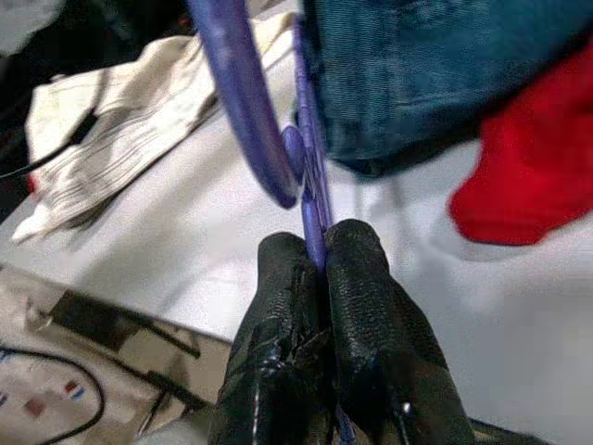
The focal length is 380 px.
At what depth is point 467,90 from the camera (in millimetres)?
179

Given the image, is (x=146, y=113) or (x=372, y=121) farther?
(x=146, y=113)

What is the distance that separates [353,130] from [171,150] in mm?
411

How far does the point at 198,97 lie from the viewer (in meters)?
0.55

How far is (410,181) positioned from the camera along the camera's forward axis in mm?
252

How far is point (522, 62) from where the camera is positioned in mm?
170

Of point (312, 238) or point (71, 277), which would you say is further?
point (71, 277)

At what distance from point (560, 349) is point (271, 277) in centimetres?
13.2

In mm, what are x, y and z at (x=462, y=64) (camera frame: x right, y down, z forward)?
(76, -71, 173)

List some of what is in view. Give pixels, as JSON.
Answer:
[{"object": "purple wire", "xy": [312, 185]}]

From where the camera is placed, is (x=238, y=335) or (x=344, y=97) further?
(x=344, y=97)

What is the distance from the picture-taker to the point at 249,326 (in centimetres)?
6.5

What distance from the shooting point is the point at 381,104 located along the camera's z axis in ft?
0.61

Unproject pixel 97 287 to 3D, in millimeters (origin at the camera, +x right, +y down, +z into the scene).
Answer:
(-210, 74, 392)

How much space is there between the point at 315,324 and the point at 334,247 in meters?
0.02

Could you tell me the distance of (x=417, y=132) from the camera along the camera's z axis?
7.81 inches

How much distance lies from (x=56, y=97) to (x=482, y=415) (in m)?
0.62

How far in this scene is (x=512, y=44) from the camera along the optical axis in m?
0.17
